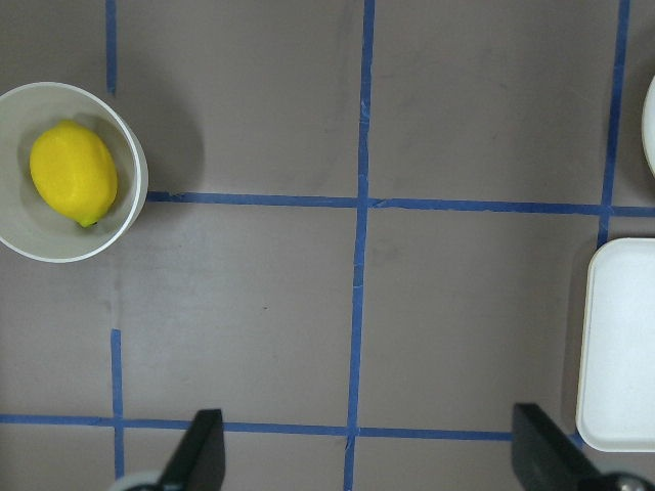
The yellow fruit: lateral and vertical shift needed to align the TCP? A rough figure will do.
237 mm left, then 101 mm up

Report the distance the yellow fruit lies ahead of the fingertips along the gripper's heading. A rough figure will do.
266 mm

